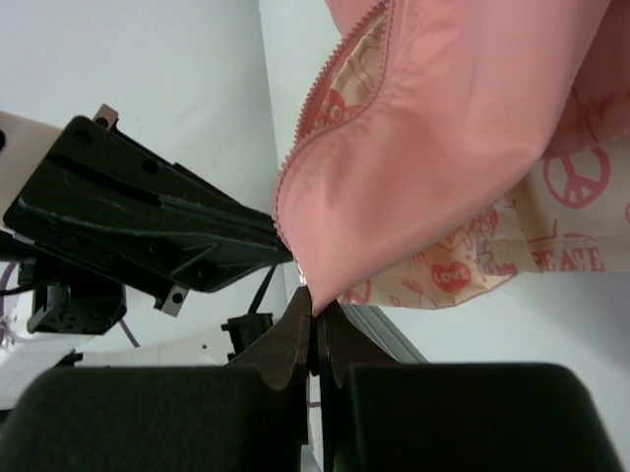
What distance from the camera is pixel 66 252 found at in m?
0.184

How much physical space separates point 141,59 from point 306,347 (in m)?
0.780

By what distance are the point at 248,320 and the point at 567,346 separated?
444 mm

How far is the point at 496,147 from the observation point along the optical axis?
114 mm

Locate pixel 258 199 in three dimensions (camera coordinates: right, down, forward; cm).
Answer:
(-14.3, -9.4, 87.2)

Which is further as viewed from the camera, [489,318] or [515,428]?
[489,318]

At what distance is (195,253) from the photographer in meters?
0.195

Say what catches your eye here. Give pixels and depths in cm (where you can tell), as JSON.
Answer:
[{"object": "jacket", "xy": [443, 118], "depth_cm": 12.3}, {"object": "red heart", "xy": [450, 278]}]

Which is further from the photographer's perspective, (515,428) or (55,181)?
(55,181)

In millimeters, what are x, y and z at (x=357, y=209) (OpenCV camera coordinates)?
(11, -10, 119)

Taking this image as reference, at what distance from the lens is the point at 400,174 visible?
0.121 metres

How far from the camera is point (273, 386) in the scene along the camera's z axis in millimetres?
42

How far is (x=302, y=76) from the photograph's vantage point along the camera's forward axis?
19.82 inches

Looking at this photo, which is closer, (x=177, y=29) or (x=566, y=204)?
(x=566, y=204)

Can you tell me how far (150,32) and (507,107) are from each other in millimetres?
763

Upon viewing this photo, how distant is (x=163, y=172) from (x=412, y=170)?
12.0 cm

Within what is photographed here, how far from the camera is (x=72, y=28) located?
65.2cm

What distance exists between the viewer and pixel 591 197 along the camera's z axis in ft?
0.557
